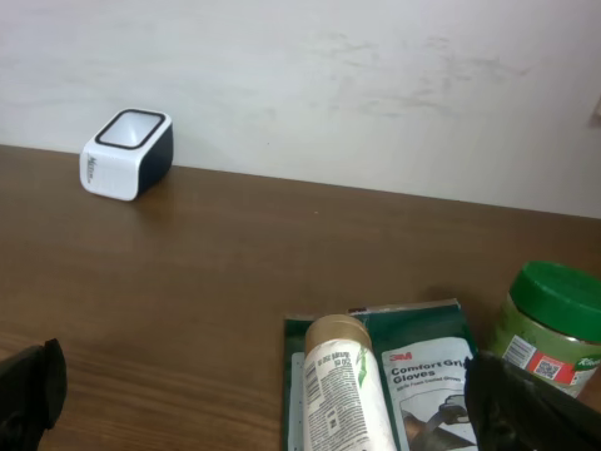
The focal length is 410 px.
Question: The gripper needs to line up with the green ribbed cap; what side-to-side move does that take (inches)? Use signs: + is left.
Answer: -8.0

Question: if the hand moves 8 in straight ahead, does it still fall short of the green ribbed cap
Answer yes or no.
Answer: no

